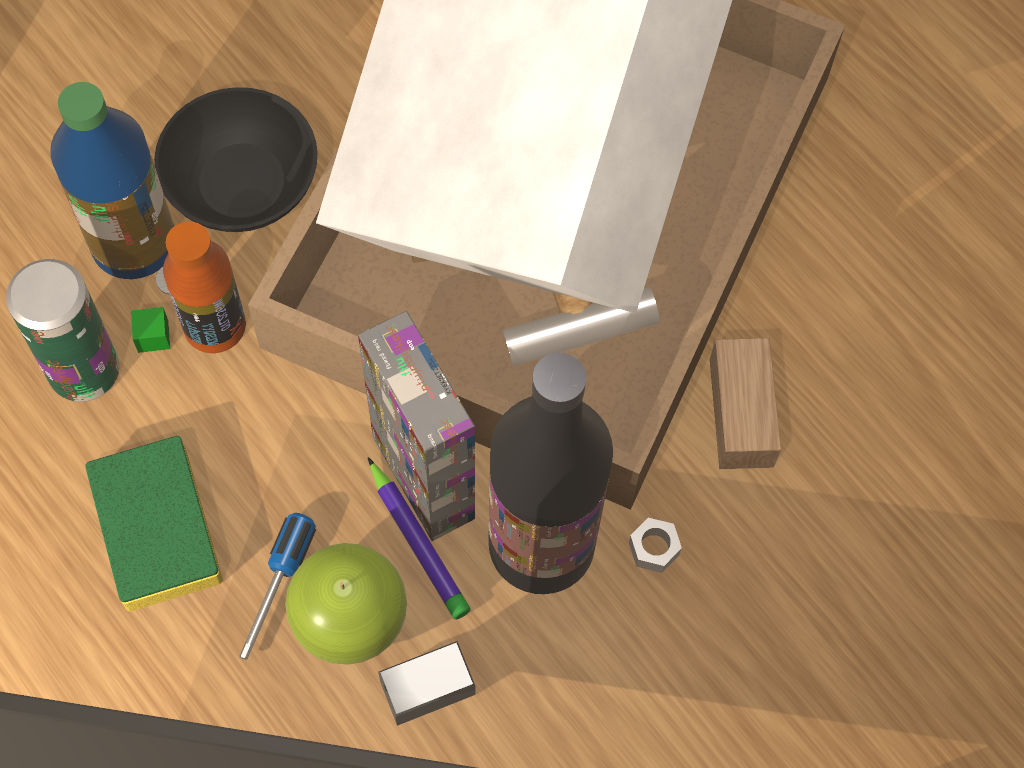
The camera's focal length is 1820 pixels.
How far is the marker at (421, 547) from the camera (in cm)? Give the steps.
Actual span ≈ 13.7 cm
Endpoints: (368, 457), (463, 616)
Span in the image = √((463 − 368)² + (616 − 457)²) = 185 px
Depth = focal length × actual span / span in the image = 1820 × 13.7 / 185 = 134.8 cm
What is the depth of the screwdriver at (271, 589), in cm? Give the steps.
Actual span ≈ 10.8 cm
Endpoints: (242, 658), (304, 515)
Span in the image = √((304 − 242)² + (658 − 515)²) = 156 px
Depth = focal length × actual span / span in the image = 1820 × 10.8 / 156 = 126.0 cm
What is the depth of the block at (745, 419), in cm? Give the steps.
Actual span ≈ 9.3 cm
Endpoints: (739, 339), (750, 467)
Span in the image = √((750 − 739)² + (467 − 339)²) = 128 px
Depth = focal length × actual span / span in the image = 1820 × 9.3 / 128 = 132.2 cm
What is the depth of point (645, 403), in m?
1.33
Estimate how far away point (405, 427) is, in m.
1.15
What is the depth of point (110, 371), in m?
1.31
